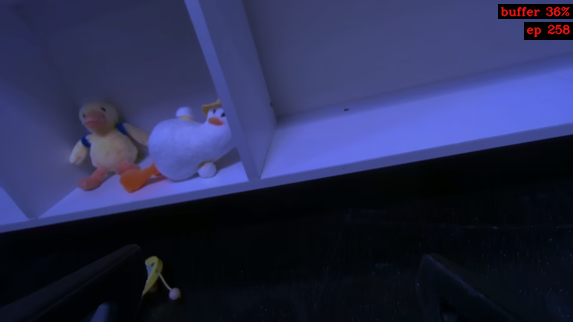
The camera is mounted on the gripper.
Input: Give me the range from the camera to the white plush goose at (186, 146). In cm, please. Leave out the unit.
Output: 34.1
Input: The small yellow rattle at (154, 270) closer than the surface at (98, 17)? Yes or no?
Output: Yes
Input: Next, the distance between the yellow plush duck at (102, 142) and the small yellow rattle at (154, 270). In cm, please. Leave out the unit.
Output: 21.8
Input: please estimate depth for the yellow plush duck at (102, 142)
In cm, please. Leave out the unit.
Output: 43.0
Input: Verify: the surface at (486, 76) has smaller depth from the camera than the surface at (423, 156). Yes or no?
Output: No
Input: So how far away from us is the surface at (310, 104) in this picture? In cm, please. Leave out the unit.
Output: 47.4
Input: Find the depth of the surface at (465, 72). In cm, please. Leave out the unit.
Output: 43.7
